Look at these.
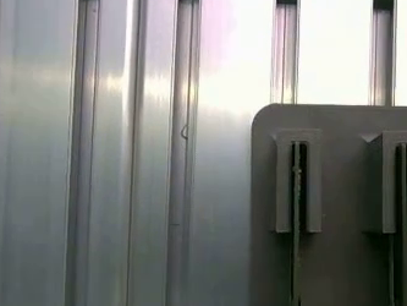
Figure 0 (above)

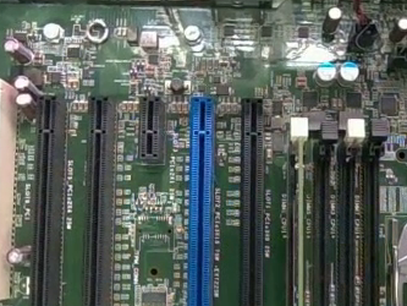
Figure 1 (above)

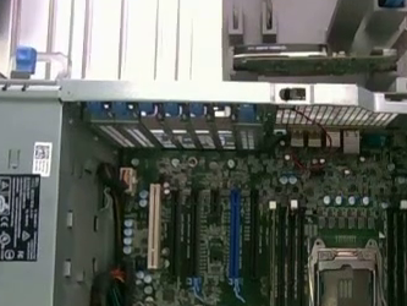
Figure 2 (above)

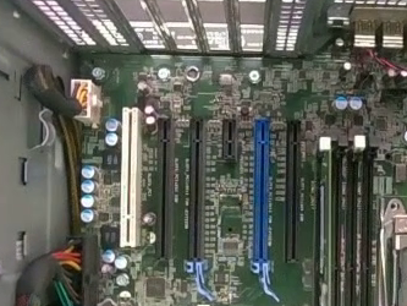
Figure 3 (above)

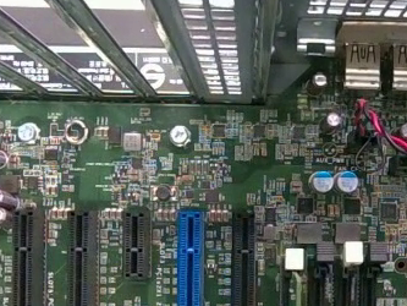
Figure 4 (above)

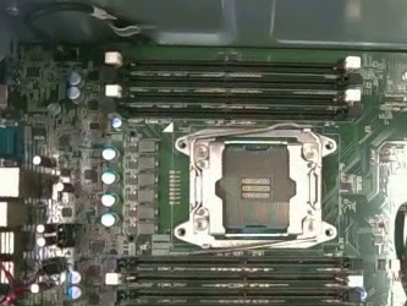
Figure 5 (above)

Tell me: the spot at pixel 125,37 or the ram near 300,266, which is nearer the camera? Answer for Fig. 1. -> Closer: the ram near 300,266
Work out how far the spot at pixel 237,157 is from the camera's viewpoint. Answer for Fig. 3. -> 315 millimeters or so.
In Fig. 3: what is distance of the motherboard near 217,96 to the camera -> 322 millimeters.
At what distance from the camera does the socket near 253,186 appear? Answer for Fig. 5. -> Approximately 307 millimeters.
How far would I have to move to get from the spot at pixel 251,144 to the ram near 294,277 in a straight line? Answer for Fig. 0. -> It's about 55 millimeters.
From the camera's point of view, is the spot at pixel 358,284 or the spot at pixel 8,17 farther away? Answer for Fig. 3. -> The spot at pixel 358,284 is deeper.
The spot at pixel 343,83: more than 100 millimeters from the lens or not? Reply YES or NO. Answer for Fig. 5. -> YES
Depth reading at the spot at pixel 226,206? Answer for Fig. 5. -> About 307 millimeters.
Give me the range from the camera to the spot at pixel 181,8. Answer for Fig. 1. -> It's 217 millimeters away.
